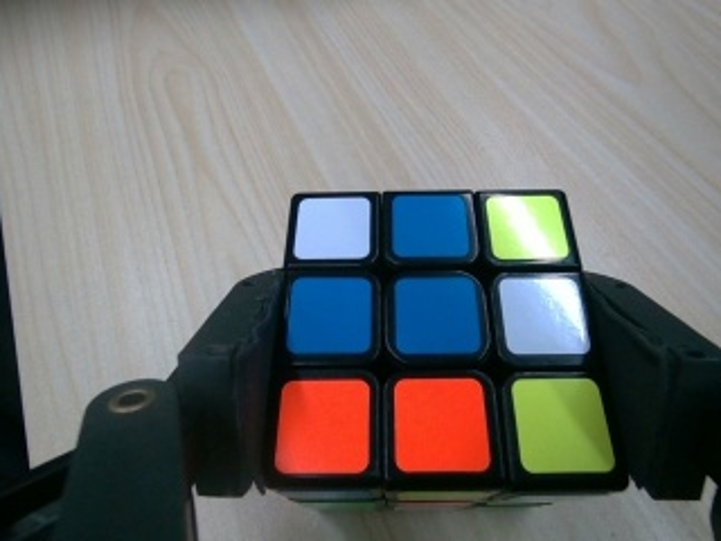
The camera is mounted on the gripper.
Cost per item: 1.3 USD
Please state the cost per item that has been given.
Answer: The cost per item is 1.3 USD.
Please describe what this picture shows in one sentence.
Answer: A scrambled puzzle cube is positioned between two dark gripper fingers above a light wood-grain surface.
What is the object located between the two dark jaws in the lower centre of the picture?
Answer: A scrambled puzzle cube
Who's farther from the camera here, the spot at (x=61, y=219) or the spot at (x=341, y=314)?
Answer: That's the spot at (x=61, y=219).
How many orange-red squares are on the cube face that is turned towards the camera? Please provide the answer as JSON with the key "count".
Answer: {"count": 2}
